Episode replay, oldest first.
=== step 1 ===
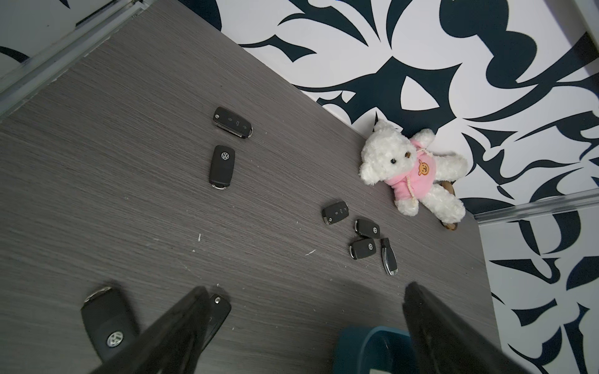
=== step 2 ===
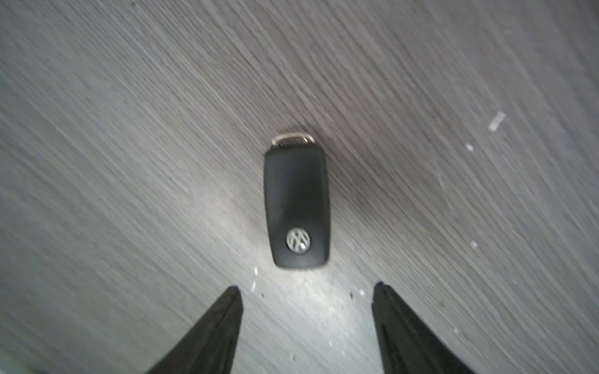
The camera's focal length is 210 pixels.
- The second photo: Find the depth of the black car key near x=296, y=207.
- It's roughly 105 millimetres from the lens.
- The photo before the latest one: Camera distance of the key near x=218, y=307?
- Around 272 millimetres.
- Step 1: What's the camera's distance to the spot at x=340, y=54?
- Its depth is about 468 millimetres.
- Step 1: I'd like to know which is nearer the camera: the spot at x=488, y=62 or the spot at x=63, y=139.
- The spot at x=63, y=139 is closest.
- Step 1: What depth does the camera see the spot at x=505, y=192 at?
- Depth: 713 millimetres.
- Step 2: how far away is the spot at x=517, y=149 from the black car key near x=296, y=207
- Around 123 millimetres.
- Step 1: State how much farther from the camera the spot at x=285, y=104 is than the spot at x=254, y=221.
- The gap is 136 millimetres.
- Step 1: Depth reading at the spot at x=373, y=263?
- The spot at x=373, y=263 sits about 459 millimetres away.
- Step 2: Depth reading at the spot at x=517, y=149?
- 113 millimetres, roughly.
